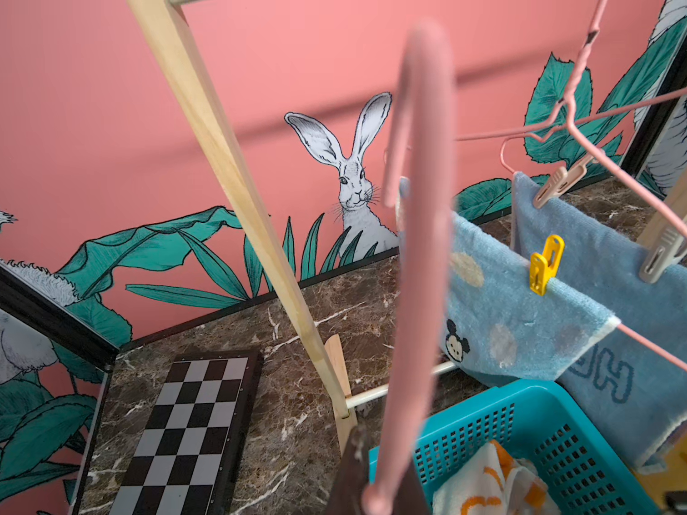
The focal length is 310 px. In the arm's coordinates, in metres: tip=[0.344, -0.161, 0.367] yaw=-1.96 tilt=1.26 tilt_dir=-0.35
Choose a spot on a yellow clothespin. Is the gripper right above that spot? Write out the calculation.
Yellow clothespin: at (545, 266)
Where the gripper would land: below the image
Gap right in the image ~ 0.125 m
Gap up in the image ~ 0.129 m
Image right, in the arm's axes = (cos(yaw), sin(yaw)) = (cos(-1.96), sin(-1.96)) = (-0.379, -0.925)
Image up, in the arm's axes = (-sin(yaw), cos(yaw)) = (0.925, -0.379)
Move = gap right * image right + gap up * image up = 0.125 * (-0.379, -0.925) + 0.129 * (0.925, -0.379) = (0.072, -0.165) m
Target = tip + move = (0.344, -0.161) + (0.072, -0.165) = (0.416, -0.326) m
Distance to move = sqrt(0.072**2 + (-0.165)**2) = 0.180 m
Lined up (within 0.02 m)? 0.180 >= 0.02, so no
